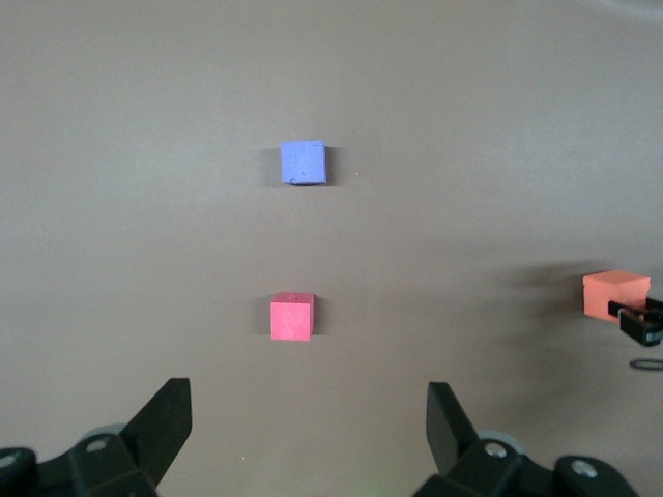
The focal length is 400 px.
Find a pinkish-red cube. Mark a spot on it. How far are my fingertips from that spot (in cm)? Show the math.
Where the fingertips would meet: at (309, 404), depth ≈ 16.4 cm
Pinkish-red cube: at (292, 315), depth ≈ 60.9 cm
Ahead = object depth - fingertip depth = 60.9 - 16.4 = 44.5 cm
Right of the fingertips ≈ -5.3 cm
Down from the fingertips ≈ 3.2 cm
Distance = √(ahead² + right² + down²) = √(44.5² + (-5.3)² + 3.2²) = 44.9 cm
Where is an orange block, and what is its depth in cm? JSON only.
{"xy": [616, 293], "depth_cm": 57.3}
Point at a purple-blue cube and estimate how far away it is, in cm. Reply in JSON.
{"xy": [304, 164], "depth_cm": 57.7}
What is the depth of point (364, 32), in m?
0.603
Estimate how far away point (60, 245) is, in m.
0.665
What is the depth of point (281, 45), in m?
0.610
